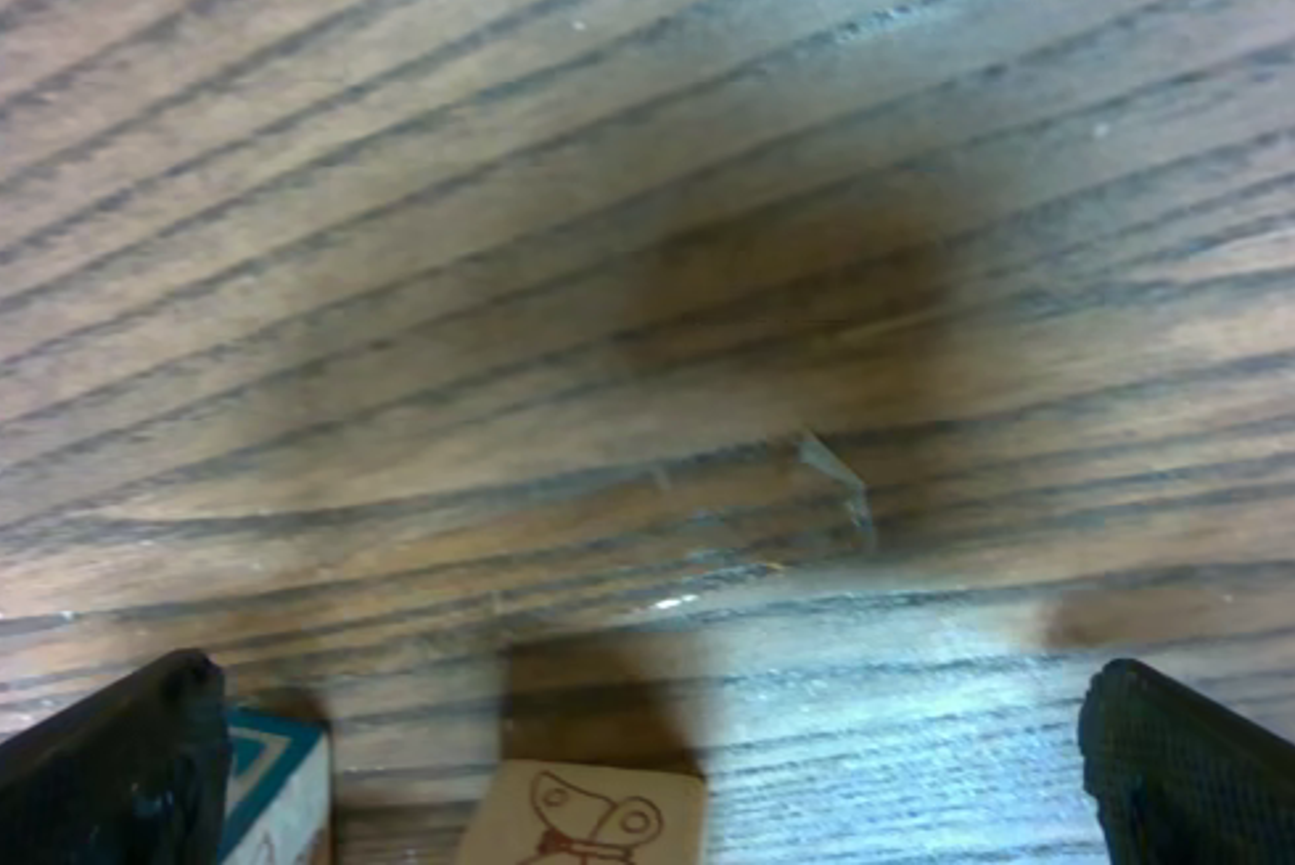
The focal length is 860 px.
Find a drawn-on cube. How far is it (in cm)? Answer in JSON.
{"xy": [585, 818], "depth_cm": 11.0}
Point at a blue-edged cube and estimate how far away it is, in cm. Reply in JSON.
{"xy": [276, 773], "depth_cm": 11.2}
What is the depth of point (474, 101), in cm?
10.0
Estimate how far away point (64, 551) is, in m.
0.122
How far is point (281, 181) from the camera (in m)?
0.105
